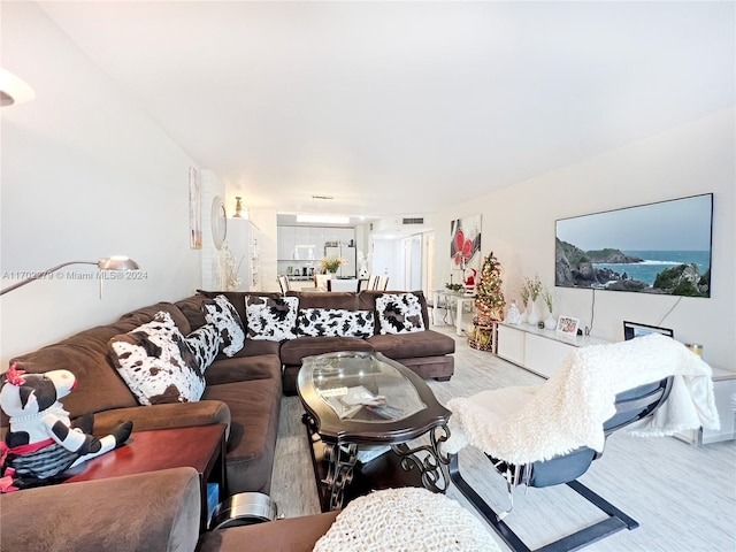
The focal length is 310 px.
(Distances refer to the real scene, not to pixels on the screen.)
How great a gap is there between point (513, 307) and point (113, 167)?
419 centimetres

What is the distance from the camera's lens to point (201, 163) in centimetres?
368

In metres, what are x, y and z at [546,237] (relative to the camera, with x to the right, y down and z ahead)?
(2.24, -0.48, 3.89)

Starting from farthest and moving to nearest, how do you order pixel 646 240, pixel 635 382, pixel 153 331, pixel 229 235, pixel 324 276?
1. pixel 324 276
2. pixel 229 235
3. pixel 646 240
4. pixel 153 331
5. pixel 635 382

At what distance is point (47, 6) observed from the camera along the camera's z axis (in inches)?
54.9

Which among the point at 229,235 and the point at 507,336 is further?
the point at 229,235

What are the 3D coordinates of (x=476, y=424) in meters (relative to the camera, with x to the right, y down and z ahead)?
(0.50, 0.69, 1.43)

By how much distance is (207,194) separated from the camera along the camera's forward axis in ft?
13.0

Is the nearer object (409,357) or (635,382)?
(635,382)

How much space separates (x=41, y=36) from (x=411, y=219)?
6.40 meters

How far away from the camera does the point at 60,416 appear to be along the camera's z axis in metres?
0.96

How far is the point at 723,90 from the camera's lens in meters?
2.04

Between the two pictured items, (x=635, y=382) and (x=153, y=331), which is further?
(x=153, y=331)

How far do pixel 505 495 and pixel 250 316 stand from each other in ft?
8.49

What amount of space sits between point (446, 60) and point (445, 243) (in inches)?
192

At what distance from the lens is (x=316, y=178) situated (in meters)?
4.22

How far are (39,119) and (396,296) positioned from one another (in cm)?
307

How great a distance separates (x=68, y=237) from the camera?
1577 mm

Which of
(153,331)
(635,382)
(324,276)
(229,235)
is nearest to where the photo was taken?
(635,382)

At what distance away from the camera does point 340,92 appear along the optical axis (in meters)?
2.09

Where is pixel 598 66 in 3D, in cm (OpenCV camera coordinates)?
(132, -120, 178)

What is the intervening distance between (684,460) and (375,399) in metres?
2.07

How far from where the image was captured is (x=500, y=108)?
7.52 ft
